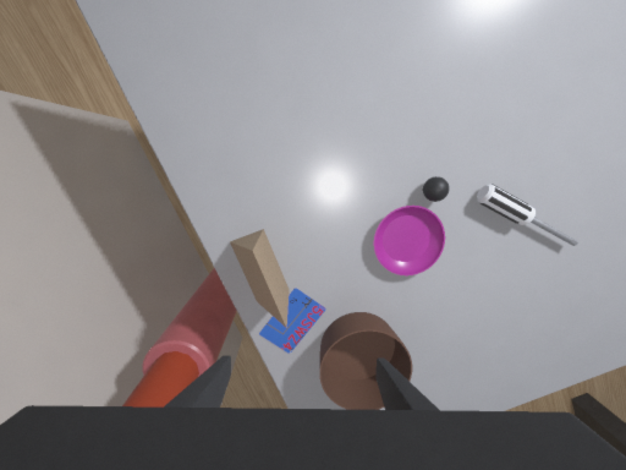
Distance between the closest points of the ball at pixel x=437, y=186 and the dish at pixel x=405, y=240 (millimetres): 10
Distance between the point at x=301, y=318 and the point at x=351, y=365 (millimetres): 103
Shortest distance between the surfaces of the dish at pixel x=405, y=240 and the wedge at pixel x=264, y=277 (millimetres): 123
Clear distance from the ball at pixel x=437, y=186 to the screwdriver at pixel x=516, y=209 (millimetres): 43
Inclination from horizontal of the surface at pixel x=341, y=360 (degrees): 0
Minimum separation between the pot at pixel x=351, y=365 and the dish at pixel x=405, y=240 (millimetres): 66
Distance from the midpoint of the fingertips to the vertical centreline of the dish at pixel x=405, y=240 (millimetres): 140
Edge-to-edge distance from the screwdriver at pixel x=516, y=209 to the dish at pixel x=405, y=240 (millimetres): 53
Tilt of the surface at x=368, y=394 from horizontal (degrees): 85
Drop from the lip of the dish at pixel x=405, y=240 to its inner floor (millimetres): 13
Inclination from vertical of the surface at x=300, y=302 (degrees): 90
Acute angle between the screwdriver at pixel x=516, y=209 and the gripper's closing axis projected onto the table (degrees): 25
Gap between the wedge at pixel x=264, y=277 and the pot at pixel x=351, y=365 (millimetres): 72
